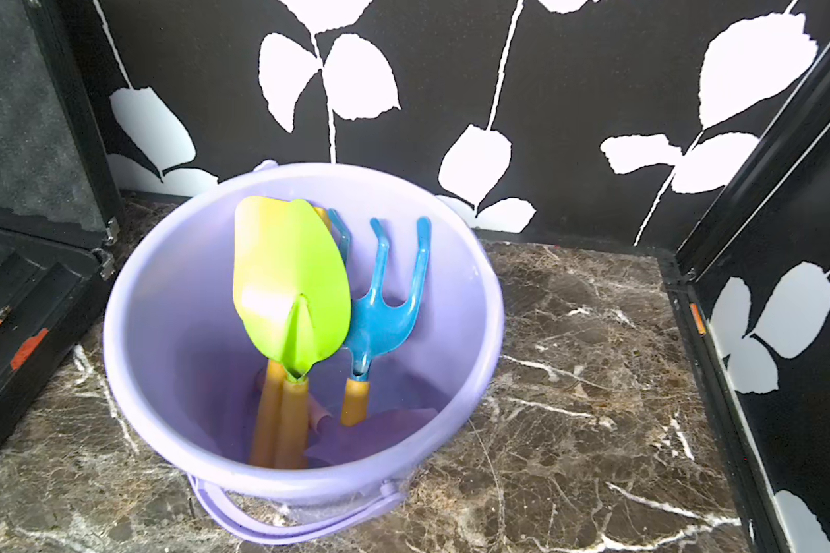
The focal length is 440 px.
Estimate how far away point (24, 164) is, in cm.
39.7
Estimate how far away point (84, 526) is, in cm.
33.2
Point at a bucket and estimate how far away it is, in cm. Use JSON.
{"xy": [183, 357], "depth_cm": 27.4}
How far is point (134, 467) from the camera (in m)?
0.358
